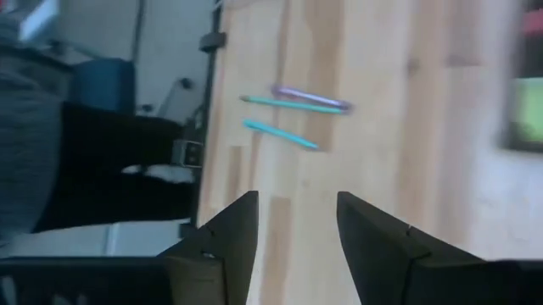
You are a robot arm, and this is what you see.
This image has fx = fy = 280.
the purple pen located at (280, 90) along-axis offset from the jaw tips: 14 inches
forward distance from the fingertips along the approach axis to the teal pen located at (249, 123): 14 inches
hand lateral shift for the teal pen located at (249, 123): Left 2 inches
